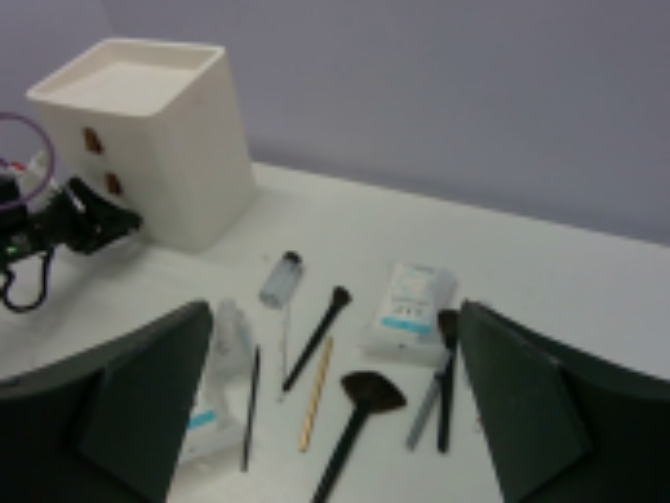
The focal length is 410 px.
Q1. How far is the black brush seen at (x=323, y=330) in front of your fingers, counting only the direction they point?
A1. The black brush seen at (x=323, y=330): 8.0 inches.

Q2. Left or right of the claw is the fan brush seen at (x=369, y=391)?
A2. Looks like right.

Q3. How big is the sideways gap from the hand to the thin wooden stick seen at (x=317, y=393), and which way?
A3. Just about 0.7 inches to the left.

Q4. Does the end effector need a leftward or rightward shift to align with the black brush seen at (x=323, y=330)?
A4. Easy: left.

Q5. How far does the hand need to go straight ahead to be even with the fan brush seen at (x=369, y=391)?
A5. Something like 4.4 inches.

